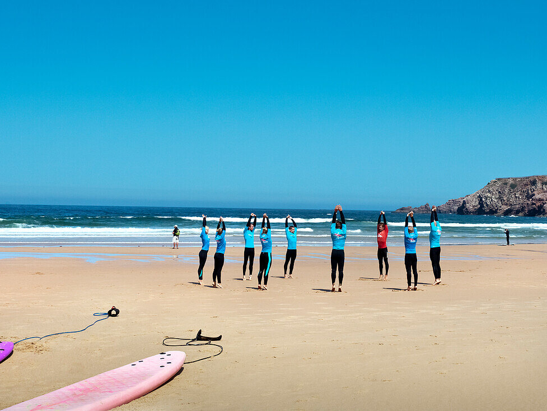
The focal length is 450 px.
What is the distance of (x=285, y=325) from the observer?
6.94 m

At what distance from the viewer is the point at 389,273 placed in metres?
14.6

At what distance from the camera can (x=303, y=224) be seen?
58157 millimetres

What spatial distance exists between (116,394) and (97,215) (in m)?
77.0

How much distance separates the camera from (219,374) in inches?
186

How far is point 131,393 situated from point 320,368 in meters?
1.99

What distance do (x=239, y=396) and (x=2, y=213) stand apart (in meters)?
76.5

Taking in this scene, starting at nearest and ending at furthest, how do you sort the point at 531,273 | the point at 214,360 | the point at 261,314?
the point at 214,360
the point at 261,314
the point at 531,273

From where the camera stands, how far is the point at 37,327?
6.72 meters

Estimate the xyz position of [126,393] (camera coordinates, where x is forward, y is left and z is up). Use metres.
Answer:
(4.07, 1.32, -1.70)

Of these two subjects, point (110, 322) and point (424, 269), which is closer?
point (110, 322)

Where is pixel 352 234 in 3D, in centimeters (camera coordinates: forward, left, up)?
(3873, -682, -252)

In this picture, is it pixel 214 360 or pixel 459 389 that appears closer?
pixel 459 389

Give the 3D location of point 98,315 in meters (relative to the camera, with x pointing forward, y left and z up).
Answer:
(7.59, 2.95, -1.85)

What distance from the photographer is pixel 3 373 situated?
4738mm

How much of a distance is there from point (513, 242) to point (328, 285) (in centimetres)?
2685

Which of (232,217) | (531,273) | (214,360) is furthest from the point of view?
(232,217)

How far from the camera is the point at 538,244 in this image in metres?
31.3

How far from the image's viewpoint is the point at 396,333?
6.38 meters

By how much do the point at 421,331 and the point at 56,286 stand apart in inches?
339

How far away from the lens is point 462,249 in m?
25.6

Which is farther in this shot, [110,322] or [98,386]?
[110,322]

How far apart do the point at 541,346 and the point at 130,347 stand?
5.21m
